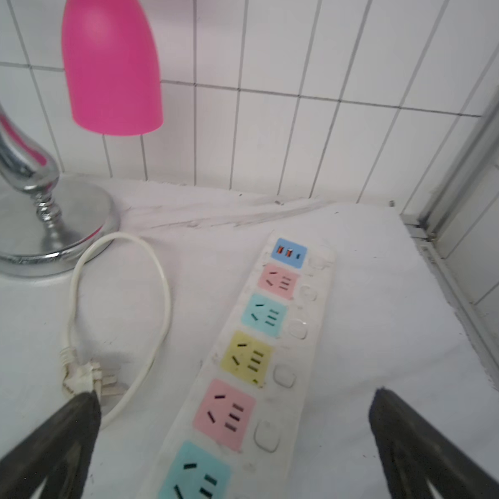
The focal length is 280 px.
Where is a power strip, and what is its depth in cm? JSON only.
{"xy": [227, 447], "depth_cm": 17.7}
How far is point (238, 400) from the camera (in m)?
0.197
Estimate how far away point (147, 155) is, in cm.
41.0
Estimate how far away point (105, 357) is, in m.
0.242
